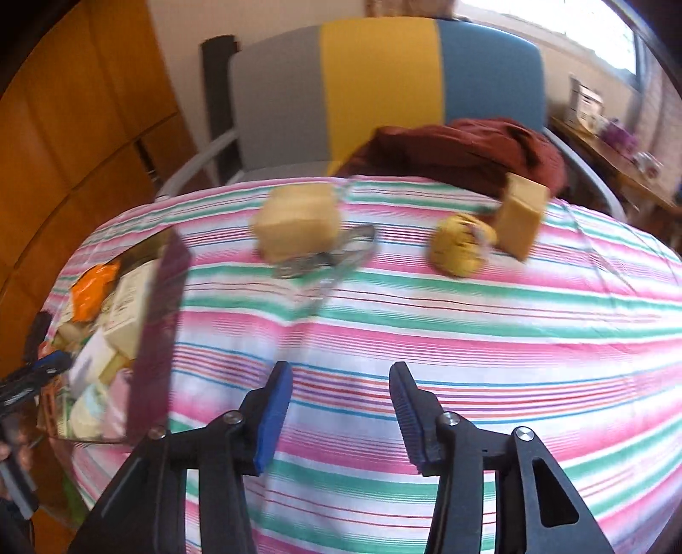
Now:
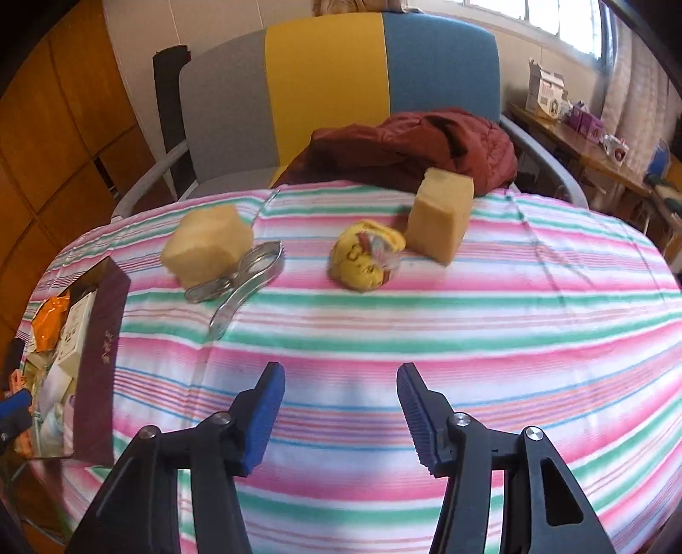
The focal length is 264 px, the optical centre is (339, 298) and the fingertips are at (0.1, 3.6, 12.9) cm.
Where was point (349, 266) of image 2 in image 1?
[457, 252]
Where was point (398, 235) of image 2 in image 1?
[491, 230]
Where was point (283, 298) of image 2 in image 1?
[384, 279]
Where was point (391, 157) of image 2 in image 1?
[472, 159]
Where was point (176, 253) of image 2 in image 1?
[272, 223]
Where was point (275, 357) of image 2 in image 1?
[380, 335]
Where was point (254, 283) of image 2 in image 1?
[350, 262]
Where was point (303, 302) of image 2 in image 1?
[405, 283]
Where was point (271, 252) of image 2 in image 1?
[364, 235]
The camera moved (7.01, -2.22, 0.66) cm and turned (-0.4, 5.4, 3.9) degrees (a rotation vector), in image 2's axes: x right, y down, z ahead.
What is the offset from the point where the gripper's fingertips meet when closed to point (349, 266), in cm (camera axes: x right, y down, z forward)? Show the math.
Match in image 1: (457, 252)
Lens distortion: too large to triangulate
Depth by eye ≈ 21.3 cm
Right of the camera ≈ 0.9 cm
Down from the camera ≈ -2.7 cm
From the fingertips = (right, down, depth) - fingertips = (0.9, -2.7, 21.3) - (0.1, 3.6, 12.9) = (0.8, -6.3, 8.4) cm
Is that point where the fingertips would close? no
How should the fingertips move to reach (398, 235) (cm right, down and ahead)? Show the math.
Match in image 1: (491, 230)
Lens distortion: too large to triangulate
Depth by eye ≈ 23.2 cm
Right of the camera ≈ 5.4 cm
Down from the camera ≈ -5.8 cm
From the fingertips = (right, down, depth) - fingertips = (5.4, -5.8, 23.2) - (0.1, 3.6, 12.9) = (5.3, -9.4, 10.3) cm
Is that point where the fingertips would close? no
